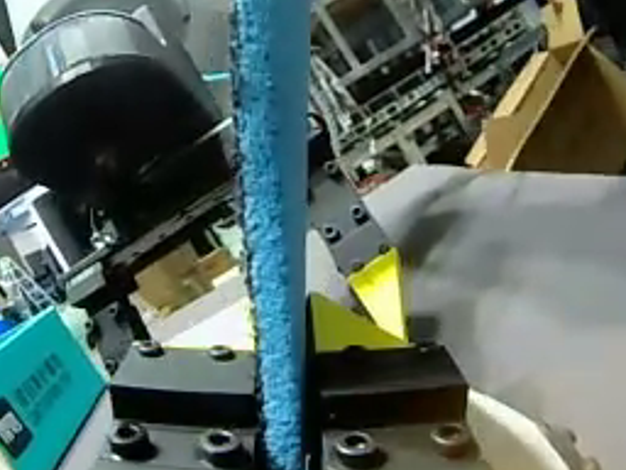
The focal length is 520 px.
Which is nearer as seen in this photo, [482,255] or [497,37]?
[482,255]

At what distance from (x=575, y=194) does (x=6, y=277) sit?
7.206 metres

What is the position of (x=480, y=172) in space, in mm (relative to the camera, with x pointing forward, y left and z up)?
(651, -219, 75)

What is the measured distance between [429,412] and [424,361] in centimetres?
1.0

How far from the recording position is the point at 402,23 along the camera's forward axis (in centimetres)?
231.6

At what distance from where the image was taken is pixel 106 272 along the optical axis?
214 mm

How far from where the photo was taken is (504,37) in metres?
2.392

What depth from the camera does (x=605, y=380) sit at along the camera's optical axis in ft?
0.710

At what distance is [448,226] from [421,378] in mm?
495

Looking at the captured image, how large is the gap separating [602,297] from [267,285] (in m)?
0.270

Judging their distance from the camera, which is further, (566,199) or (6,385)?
(6,385)

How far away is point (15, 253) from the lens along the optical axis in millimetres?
6175

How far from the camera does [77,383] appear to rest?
2.058 feet

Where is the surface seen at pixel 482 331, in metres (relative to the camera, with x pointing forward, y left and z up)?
(0.332, -0.112, -0.069)

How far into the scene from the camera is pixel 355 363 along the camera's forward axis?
88 mm

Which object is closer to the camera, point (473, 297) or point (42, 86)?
point (42, 86)

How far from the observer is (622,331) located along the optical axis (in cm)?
23.6

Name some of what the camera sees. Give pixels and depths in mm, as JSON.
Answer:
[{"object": "insole", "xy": [279, 11], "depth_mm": 55}]
